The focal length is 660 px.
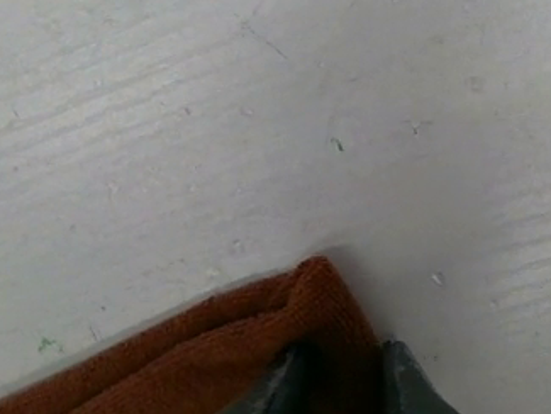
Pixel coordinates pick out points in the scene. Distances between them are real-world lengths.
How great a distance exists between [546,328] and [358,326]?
0.138 feet

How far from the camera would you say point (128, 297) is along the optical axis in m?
0.159

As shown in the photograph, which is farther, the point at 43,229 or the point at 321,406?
the point at 43,229

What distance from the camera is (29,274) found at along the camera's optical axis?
0.163 metres

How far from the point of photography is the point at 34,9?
146 mm

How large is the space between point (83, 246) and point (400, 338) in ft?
0.246

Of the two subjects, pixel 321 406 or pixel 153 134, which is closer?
pixel 321 406

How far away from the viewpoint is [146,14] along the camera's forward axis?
14.1 centimetres

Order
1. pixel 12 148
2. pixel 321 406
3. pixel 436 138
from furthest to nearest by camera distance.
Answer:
pixel 12 148 → pixel 436 138 → pixel 321 406

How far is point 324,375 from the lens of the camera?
0.117 m

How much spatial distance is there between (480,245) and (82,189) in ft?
0.290

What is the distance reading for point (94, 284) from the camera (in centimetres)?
16.0

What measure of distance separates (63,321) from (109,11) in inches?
2.84

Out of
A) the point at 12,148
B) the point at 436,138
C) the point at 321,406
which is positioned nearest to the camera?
the point at 321,406

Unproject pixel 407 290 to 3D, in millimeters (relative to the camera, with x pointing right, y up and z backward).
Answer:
(29, -19, -144)

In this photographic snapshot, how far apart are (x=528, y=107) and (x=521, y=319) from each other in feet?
0.154

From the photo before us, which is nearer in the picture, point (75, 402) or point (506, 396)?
point (506, 396)

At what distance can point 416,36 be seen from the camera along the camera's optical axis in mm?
130

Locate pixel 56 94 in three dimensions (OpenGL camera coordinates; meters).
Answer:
(-0.045, 0.024, -0.150)

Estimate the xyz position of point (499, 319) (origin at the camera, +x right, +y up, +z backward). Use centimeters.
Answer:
(5.0, -2.5, -14.1)

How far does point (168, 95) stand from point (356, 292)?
0.191 feet

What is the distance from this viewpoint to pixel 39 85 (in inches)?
5.90

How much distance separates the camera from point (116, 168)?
151 millimetres
